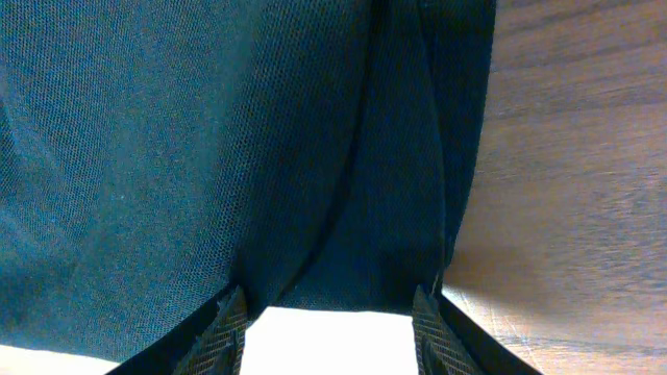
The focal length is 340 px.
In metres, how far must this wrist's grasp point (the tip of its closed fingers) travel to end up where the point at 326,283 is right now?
0.011

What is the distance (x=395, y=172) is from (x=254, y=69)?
0.151ft

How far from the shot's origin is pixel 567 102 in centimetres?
8.6

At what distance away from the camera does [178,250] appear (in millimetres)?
105

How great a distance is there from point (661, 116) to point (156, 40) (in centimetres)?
13.6

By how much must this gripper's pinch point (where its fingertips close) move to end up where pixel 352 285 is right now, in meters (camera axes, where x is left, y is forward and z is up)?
(-0.007, 0.008, 0.004)

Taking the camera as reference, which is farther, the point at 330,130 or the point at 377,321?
the point at 377,321

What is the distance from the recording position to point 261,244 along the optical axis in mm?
97

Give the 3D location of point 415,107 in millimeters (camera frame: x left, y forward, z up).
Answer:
(-22, 89, 21)

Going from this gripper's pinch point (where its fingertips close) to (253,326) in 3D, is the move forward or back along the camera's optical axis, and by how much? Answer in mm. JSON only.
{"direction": "forward", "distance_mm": 32}

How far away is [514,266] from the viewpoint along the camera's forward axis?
0.323 ft

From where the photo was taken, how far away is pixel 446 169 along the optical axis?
0.304 feet

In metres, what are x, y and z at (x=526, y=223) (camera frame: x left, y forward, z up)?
(-0.056, 0.095, -0.011)

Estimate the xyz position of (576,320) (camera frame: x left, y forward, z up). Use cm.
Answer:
(-7.2, 9.8, -3.9)

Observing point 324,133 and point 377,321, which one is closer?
point 324,133

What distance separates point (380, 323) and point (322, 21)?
0.307 ft

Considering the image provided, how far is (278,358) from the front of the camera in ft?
0.416

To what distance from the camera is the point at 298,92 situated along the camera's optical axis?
8.5 cm

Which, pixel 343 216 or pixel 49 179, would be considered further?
pixel 49 179

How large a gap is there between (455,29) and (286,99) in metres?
0.046

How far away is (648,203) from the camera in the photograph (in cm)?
8.7

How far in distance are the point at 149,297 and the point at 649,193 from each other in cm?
14.8

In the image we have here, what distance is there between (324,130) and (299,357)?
0.283 ft

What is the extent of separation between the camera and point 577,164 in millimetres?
88

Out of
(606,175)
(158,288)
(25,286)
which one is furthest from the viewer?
(25,286)

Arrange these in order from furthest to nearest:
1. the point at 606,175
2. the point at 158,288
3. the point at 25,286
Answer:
the point at 25,286 > the point at 158,288 > the point at 606,175

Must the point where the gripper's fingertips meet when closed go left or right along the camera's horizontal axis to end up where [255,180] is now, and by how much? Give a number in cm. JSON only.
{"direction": "left", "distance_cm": 2.0}
